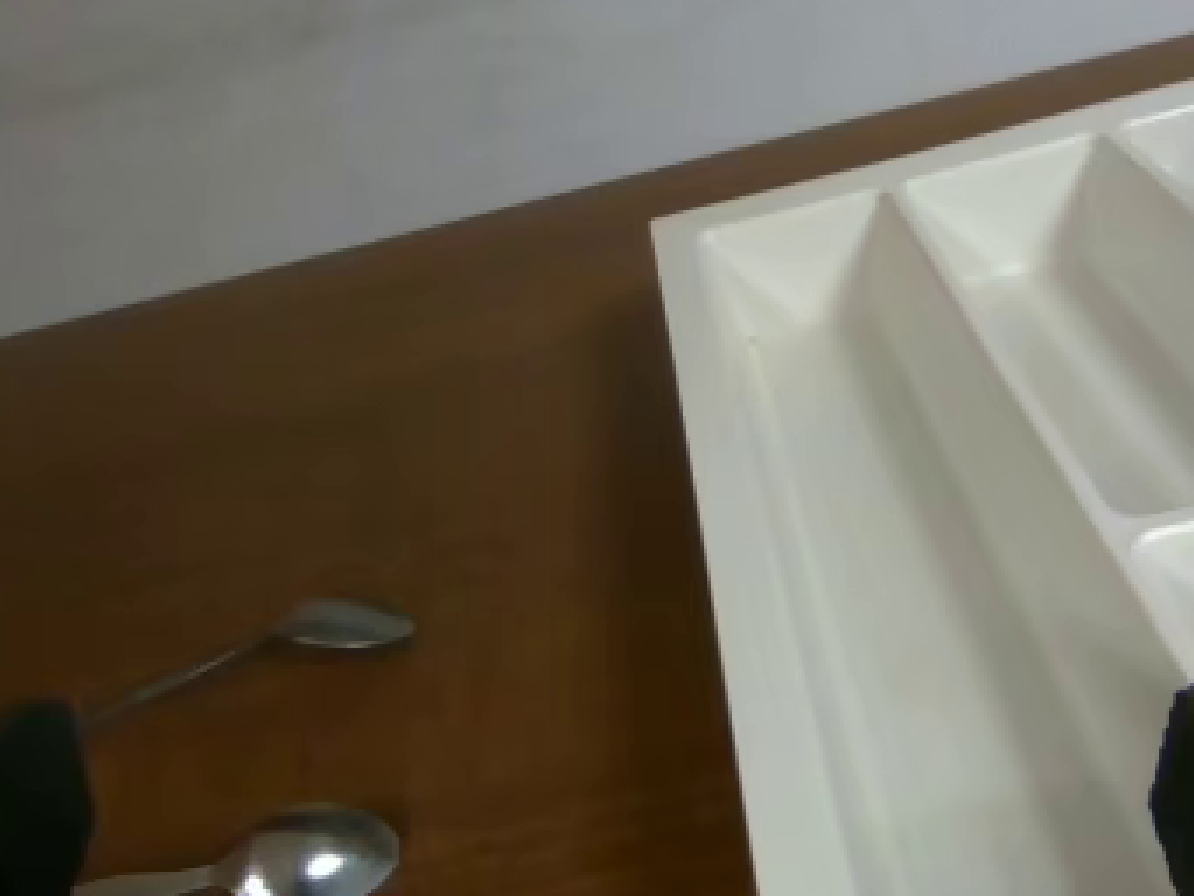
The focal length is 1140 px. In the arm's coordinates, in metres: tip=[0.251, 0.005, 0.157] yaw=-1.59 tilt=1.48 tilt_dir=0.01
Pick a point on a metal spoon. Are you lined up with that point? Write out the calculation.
Metal spoon: pixel (327, 624)
Going straight down, the gripper lands: below the image
Gap right in the image ≈ -0.139 m
Gap up in the image ≈ 0.198 m
Image right, in the arm's axes = (cos(yaw), sin(yaw)) = (cos(-1.59), sin(-1.59)) = (-0.019, -1.000)
Image up, in the arm's axes = (-sin(yaw), cos(yaw)) = (1.000, -0.019)
Move = gap right * image right + gap up * image up = -0.139 * (-0.019, -1.000) + 0.198 * (1.000, -0.019) = (0.201, 0.135) m
Goal = tip + move = (0.251, 0.005) + (0.201, 0.135) = (0.452, 0.140) m
Length of the move = sqrt(0.201^2 + 0.135^2) = 0.242 m
Lined up (within 0.02 m)? 0.242 >= 0.02, so no
